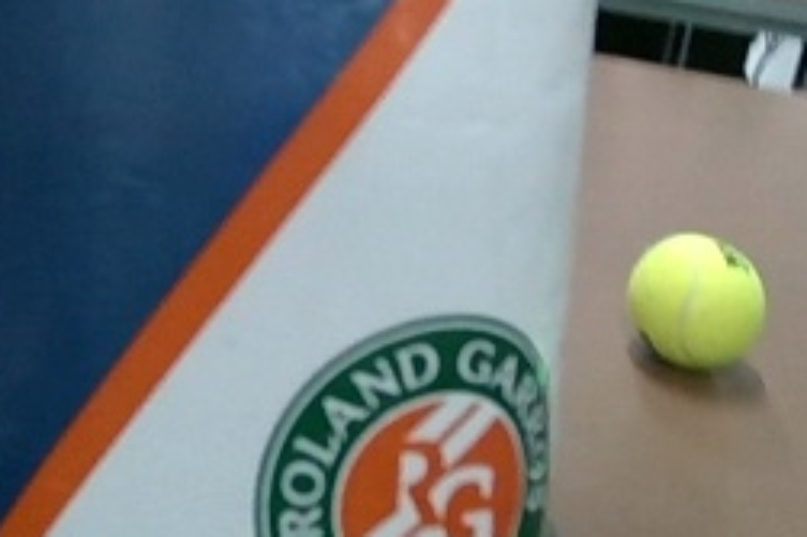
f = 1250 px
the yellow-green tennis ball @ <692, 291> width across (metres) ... 0.066
